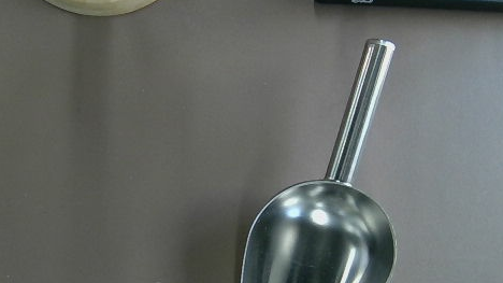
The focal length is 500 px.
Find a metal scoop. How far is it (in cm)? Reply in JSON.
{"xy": [319, 251], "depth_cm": 34.0}
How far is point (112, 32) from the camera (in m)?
0.366
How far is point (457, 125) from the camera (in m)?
0.375
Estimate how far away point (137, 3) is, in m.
0.363
